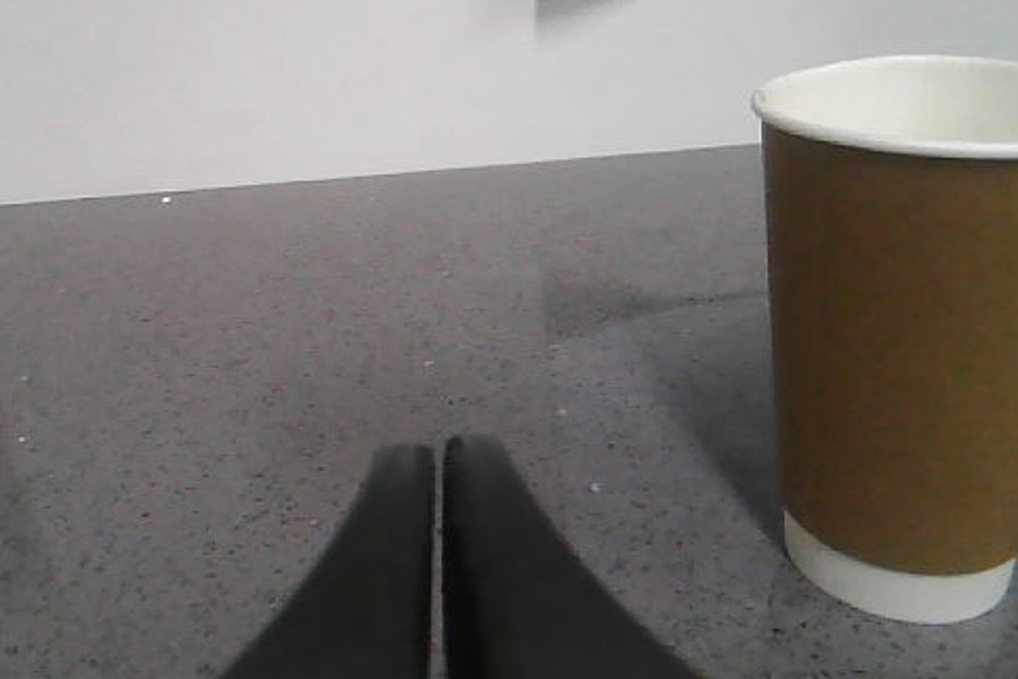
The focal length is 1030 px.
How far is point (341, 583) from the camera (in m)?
0.09
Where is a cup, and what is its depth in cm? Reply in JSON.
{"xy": [947, 192], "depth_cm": 21.6}
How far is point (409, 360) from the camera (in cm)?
40.7
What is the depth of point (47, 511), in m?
0.32
